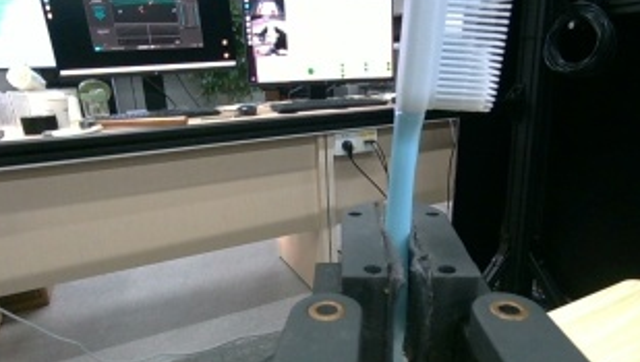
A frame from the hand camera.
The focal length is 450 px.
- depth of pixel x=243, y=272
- 209 centimeters
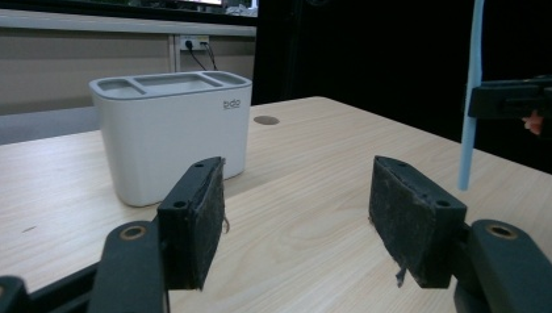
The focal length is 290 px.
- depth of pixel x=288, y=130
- 50 centimeters
